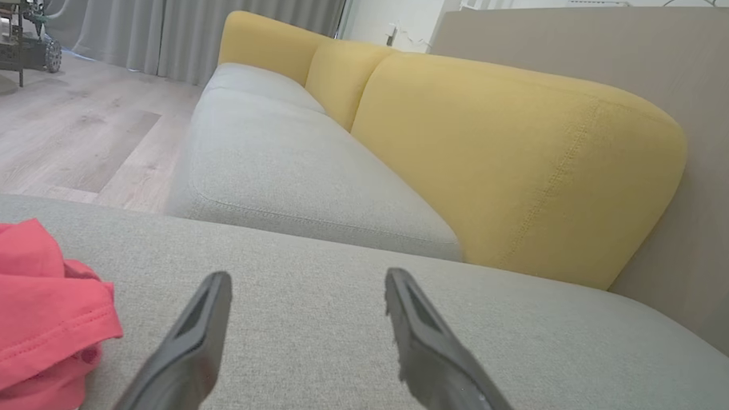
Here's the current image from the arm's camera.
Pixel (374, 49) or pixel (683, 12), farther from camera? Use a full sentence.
Of pixel (374, 49) and pixel (683, 12), the one sitting further away is pixel (374, 49).
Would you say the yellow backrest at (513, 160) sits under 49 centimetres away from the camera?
no
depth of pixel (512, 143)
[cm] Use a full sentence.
In camera coordinates, pixel (512, 143) has a depth of 82.8 centimetres.
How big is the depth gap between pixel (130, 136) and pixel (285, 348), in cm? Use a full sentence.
The extra depth of pixel (130, 136) over pixel (285, 348) is 142.8 centimetres.
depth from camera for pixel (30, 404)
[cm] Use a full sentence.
The camera sees pixel (30, 404) at a depth of 15.4 centimetres.
